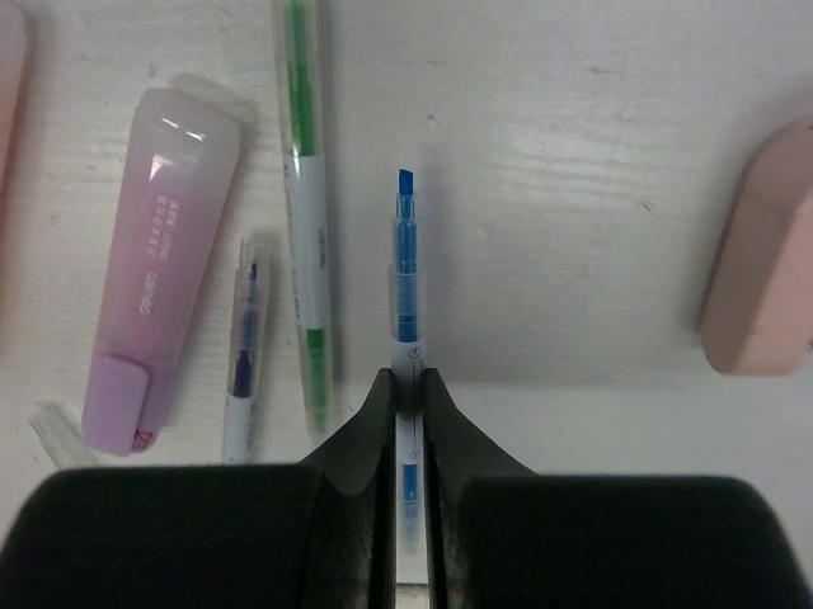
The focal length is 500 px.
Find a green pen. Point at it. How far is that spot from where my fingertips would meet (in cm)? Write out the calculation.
Where the fingertips would meet: pixel (411, 372), depth ~ 14.9 cm
Green pen: pixel (305, 254), depth ~ 13.2 cm
Forward = object depth - fingertip depth = 13.2 - 14.9 = -1.7 cm
Right of the fingertips ~ -2.8 cm
Down from the fingertips ~ -3.3 cm
Distance = sqrt(forward**2 + right**2 + down**2) = sqrt((-1.7)**2 + (-2.8)**2 + (-3.3)**2) = 4.6 cm
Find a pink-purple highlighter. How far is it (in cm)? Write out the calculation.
Position in the image: (154, 267)
Opposite edges: (108, 266), (200, 282)
Size in pixels = sqrt((200 - 108)**2 + (282 - 266)**2) = 93 px
Physical size ~ 2.4 cm
Distance = focal length * physical size / size in pixels = 500 * 2.4 / 93 = 12.9 cm
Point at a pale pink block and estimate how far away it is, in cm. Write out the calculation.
Position in the image: (762, 267)
Opposite edges: (756, 151), (756, 374)
Size in pixels = 374 - 151 = 223 px
Physical size ~ 5.6 cm
Distance = focal length * physical size / size in pixels = 500 * 5.6 / 223 = 12.6 cm
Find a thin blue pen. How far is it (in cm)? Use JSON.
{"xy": [404, 273], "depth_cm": 13.0}
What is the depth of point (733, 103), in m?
0.114
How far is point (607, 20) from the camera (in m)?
0.106
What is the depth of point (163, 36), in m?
0.110
